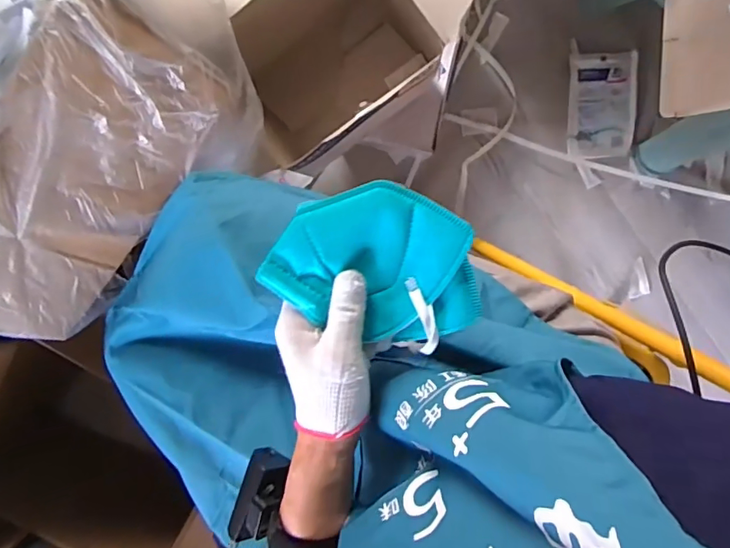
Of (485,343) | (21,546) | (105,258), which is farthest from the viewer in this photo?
(21,546)

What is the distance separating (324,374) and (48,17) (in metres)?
0.404

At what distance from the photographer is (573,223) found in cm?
102.1

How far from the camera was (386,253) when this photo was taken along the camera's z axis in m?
0.342

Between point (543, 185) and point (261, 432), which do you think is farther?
point (543, 185)

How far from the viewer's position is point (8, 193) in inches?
19.87

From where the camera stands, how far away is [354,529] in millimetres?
352

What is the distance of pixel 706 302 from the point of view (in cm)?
104.6

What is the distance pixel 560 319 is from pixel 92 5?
523 millimetres

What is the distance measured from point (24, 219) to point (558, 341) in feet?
1.762

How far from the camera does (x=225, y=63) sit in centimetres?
58.2

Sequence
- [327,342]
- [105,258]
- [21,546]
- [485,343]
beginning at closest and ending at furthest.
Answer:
[327,342]
[485,343]
[105,258]
[21,546]

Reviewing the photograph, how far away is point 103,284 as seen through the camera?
634 mm

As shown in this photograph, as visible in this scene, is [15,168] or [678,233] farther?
[678,233]

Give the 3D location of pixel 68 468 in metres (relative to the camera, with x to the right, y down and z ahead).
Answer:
(-0.454, 0.299, 0.791)

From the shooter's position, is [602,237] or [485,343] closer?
[485,343]

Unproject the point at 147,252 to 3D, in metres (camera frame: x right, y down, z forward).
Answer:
(-0.232, -0.023, 0.547)

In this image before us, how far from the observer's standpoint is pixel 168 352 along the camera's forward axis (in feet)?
1.817

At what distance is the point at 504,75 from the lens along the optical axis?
0.973 metres

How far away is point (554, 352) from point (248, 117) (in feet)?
1.440

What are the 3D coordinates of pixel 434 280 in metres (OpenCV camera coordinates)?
(0.047, 0.004, 0.342)

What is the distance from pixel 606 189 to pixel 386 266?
81.1 centimetres

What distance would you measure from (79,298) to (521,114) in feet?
2.742
